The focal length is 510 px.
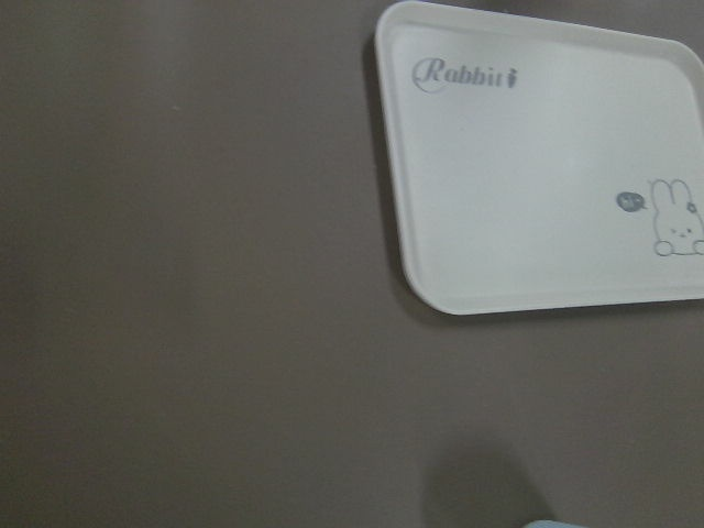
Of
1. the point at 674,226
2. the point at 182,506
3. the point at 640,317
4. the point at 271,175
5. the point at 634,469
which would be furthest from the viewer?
the point at 674,226

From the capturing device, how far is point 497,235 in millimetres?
358

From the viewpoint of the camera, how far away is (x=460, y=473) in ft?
1.049

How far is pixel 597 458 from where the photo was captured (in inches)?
13.81

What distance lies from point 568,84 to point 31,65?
1.222 ft

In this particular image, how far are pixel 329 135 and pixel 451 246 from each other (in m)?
0.110

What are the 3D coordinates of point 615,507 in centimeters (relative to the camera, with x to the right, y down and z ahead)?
(17.9, 16.4, 34.8)

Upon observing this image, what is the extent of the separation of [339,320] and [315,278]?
0.097 feet

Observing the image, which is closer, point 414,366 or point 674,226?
point 414,366

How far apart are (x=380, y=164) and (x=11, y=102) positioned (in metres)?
0.217

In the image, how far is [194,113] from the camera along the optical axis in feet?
1.022

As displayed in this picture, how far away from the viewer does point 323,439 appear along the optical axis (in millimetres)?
299

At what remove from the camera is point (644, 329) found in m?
0.383

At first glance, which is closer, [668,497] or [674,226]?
[668,497]

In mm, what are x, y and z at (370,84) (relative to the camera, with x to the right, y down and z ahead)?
(12, -126, 352)

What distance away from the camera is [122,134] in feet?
0.973

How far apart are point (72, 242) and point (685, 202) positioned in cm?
45.0

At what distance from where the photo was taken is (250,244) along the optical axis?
1.006ft

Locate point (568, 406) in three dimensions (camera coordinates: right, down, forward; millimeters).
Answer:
(148, 96, 351)

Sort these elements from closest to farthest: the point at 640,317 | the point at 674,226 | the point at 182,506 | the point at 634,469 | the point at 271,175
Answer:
the point at 182,506 → the point at 271,175 → the point at 634,469 → the point at 640,317 → the point at 674,226

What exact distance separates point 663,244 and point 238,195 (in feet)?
1.080

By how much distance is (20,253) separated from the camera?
0.269 metres

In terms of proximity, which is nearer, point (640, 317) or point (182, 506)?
point (182, 506)
